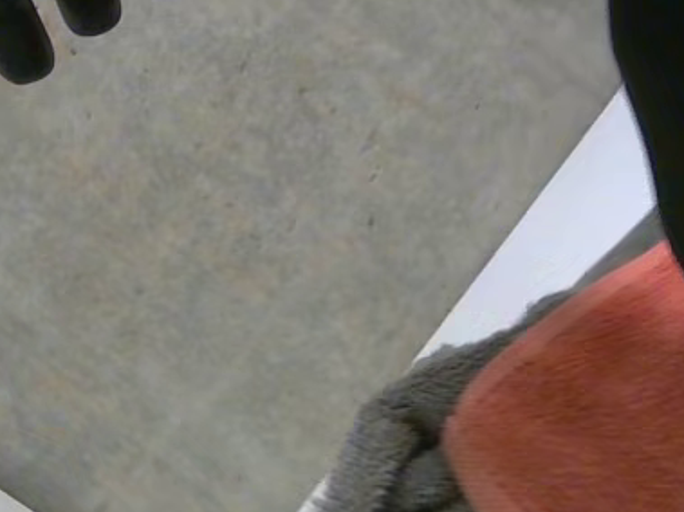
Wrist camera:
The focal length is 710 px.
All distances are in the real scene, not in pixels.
Input: Can you measure the spot at pixel 264,298 to the spot at pixel 143,503?
Output: 20.3 cm
Input: how far away is the spot at pixel 237,365 from the camera in this shot
Output: 59.2 cm
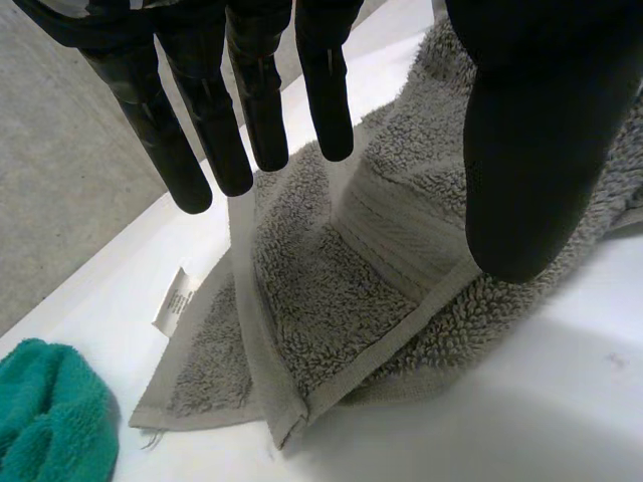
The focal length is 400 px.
Input: Can you measure the spot at pixel 99,402 to the spot at pixel 305,325?
Output: 12.5 cm
Input: how far away is the spot at pixel 235,404 from the camera in this shot
Output: 16.5 cm
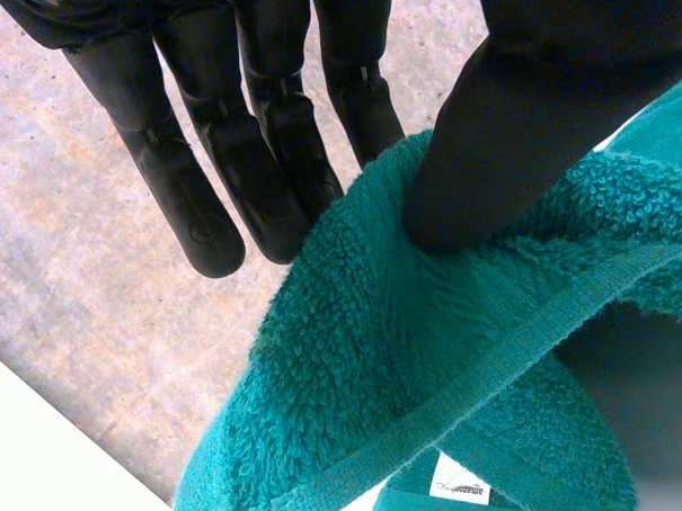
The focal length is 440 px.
Input: Can you measure the spot at pixel 117,166 to the spot at pixel 36,45?
Output: 17.7 cm
Input: how far away is the spot at pixel 127,369 from the camera in this shot
Output: 60.8 cm
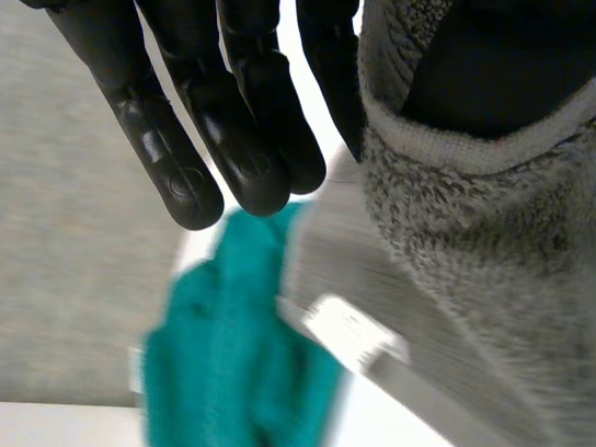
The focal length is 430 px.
Input: Can you measure the spot at pixel 316,112 to the spot at pixel 31,191?
Output: 43.0 cm
Input: how far away is the spot at pixel 322,416 from the camera in this shot
Output: 24.9 cm
